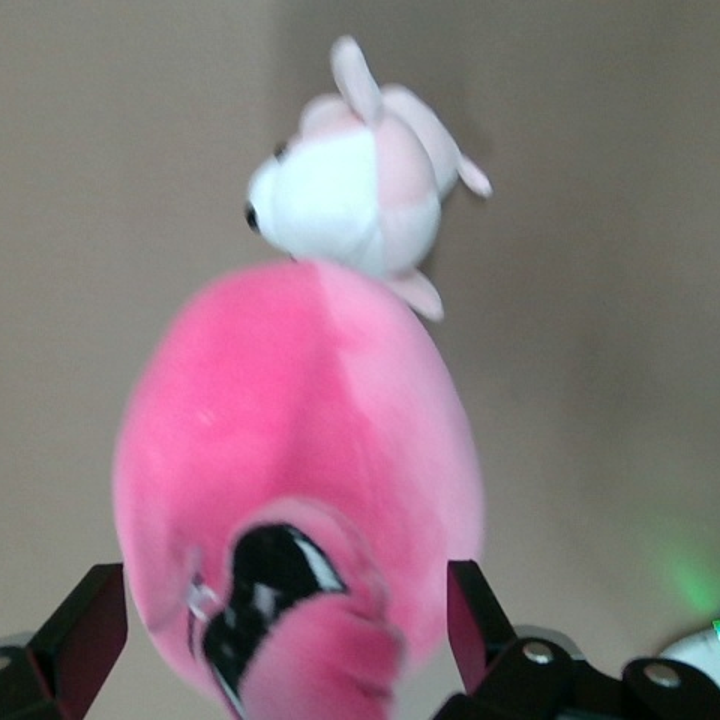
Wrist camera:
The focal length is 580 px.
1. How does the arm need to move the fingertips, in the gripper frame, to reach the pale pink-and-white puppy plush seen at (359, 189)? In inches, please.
right 1.2 / up 5.3 / forward 6.5
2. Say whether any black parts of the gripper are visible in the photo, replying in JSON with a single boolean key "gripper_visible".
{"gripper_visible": true}
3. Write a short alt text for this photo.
Two plush toys seen from a robot gripper's camera
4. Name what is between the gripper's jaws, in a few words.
A bright pink plush toy
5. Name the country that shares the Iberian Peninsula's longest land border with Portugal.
Spain shares that border with Portugal.
